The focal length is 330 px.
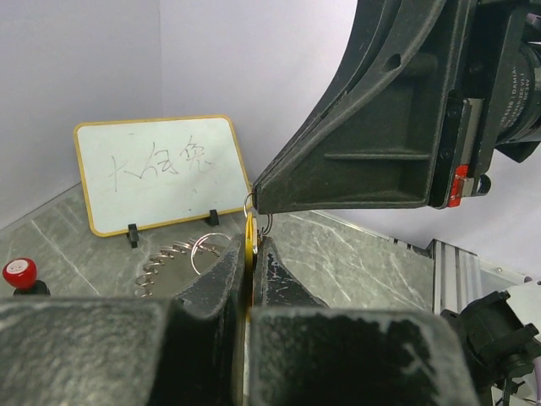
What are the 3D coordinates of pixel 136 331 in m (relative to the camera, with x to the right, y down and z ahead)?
(-0.013, 0.013, 0.033)

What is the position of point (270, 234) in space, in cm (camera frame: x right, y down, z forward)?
(0.1, 5.8, 65.7)

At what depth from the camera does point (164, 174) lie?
2.044 ft

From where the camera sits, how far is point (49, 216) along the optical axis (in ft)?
1.96

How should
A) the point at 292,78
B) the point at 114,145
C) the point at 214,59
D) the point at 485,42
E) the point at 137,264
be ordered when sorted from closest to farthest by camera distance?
1. the point at 485,42
2. the point at 137,264
3. the point at 114,145
4. the point at 292,78
5. the point at 214,59

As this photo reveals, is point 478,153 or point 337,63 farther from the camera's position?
point 337,63

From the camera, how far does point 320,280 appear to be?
1.934 feet

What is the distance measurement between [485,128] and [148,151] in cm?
58.3

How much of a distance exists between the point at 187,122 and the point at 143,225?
230 millimetres

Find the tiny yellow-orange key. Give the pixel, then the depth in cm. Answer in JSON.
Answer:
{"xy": [249, 241], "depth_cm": 13.2}

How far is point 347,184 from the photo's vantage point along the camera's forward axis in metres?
0.15

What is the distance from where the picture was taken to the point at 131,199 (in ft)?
1.92

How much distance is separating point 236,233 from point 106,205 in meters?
0.24

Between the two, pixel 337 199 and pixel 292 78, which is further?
pixel 292 78

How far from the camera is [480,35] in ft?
0.46

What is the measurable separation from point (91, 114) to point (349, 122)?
0.66m

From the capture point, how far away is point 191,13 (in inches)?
26.42

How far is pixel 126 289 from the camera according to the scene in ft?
1.68

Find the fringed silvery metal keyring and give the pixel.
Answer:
[171,256]
